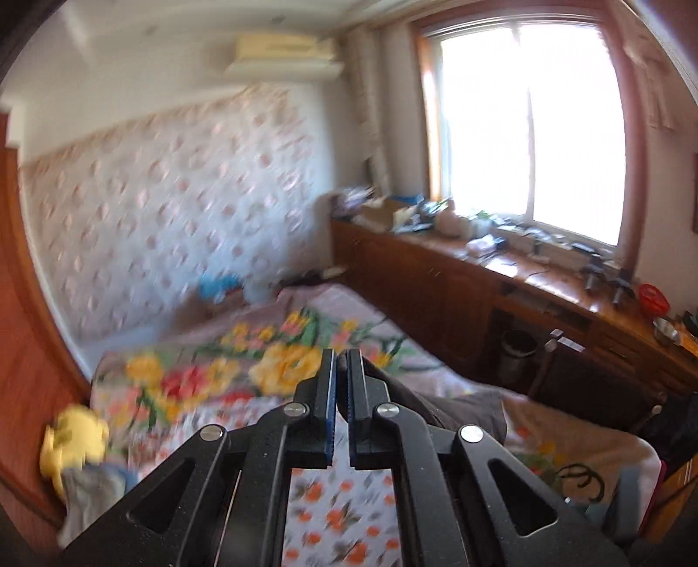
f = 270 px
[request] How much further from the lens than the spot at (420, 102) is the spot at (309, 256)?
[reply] Compared with the spot at (420, 102), the spot at (309, 256) is farther from the lens by 0.72 metres.
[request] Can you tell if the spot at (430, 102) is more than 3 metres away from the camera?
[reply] No.
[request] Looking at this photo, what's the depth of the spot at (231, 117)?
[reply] Along the camera's viewing axis, the spot at (231, 117) is 1.45 metres out.
